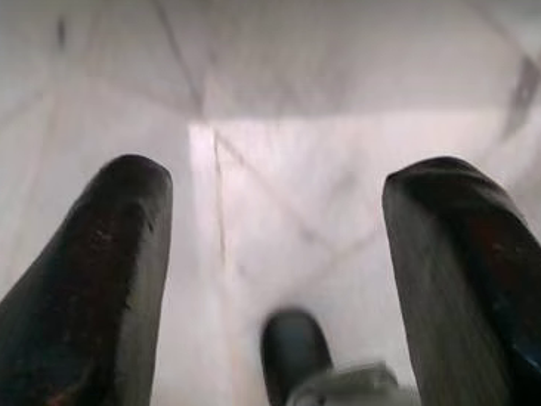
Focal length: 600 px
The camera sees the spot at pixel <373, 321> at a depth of 64.6 cm.
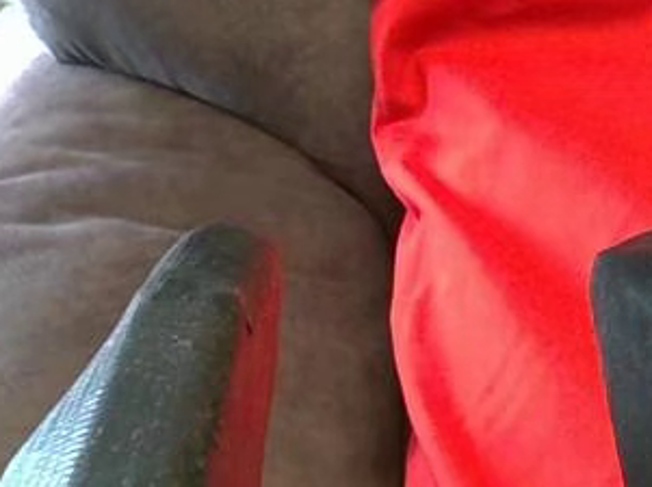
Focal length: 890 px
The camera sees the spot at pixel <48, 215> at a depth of 44.4 cm.
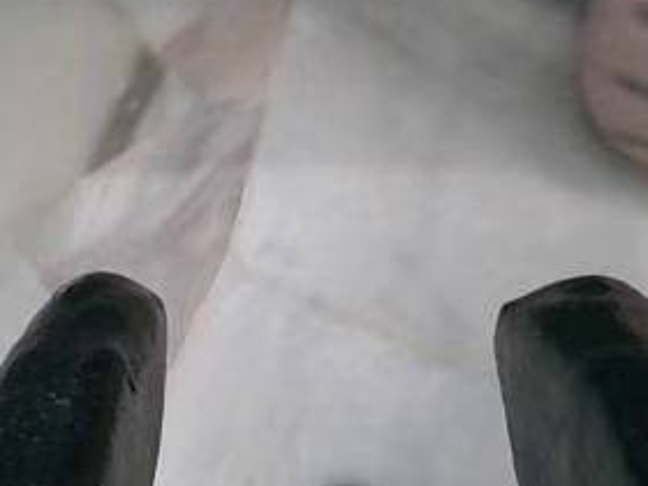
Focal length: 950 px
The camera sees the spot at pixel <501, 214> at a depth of 66.7 cm.
